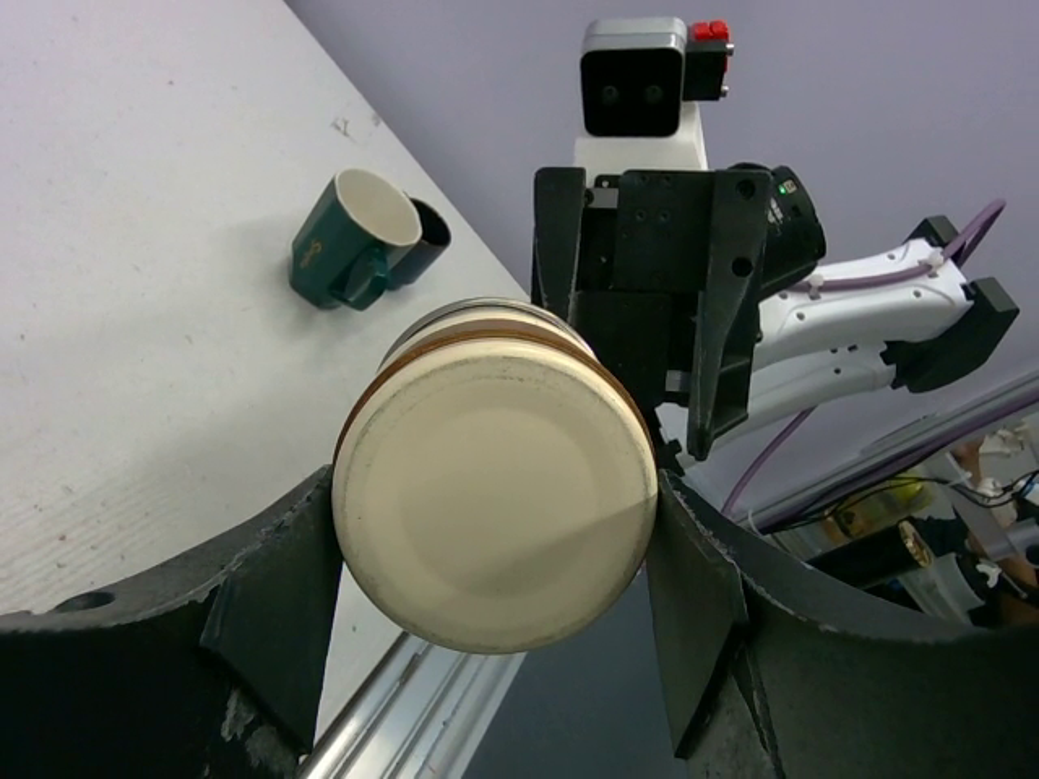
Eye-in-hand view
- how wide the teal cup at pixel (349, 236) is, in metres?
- Looks like 0.082m.
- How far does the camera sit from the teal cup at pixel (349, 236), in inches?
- Looks like 20.0in.
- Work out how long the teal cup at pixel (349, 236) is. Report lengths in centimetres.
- It's 12.8cm long.
